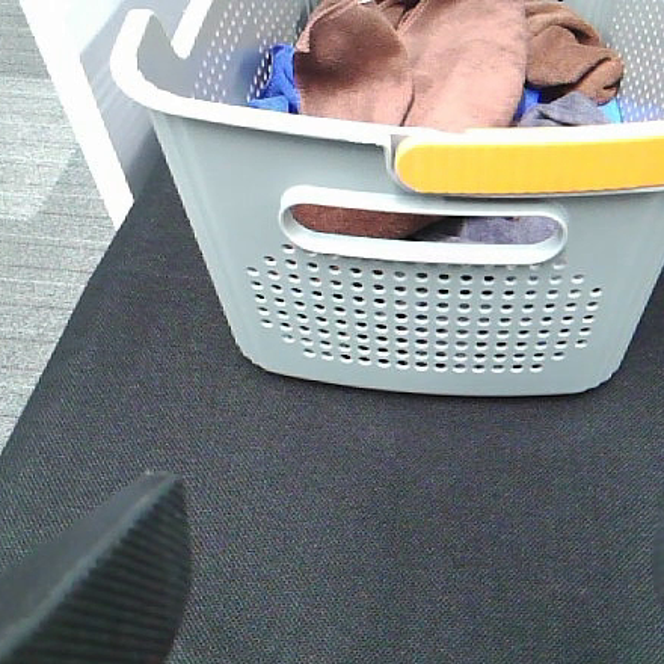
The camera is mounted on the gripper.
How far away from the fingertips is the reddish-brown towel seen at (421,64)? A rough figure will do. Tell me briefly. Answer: The gap is 429 millimeters.
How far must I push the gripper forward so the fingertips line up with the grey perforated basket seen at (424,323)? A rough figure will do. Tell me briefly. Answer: It's 245 millimeters.
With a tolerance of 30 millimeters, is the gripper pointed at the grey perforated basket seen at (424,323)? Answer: No
